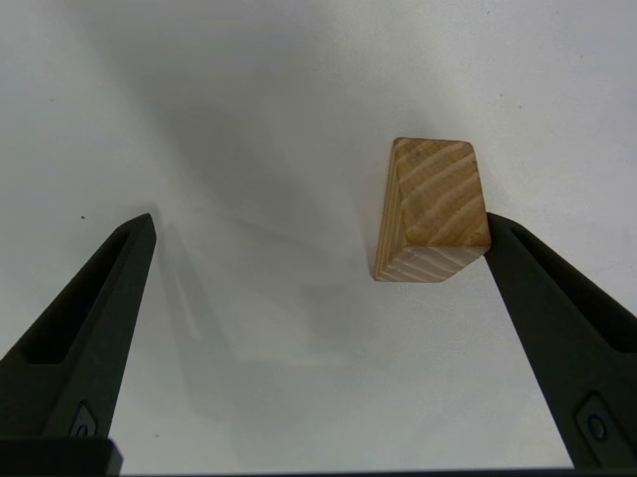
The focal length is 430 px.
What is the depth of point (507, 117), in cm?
12.9
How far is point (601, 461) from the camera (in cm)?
7.6
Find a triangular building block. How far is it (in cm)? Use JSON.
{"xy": [432, 207], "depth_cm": 12.2}
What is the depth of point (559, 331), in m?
0.087
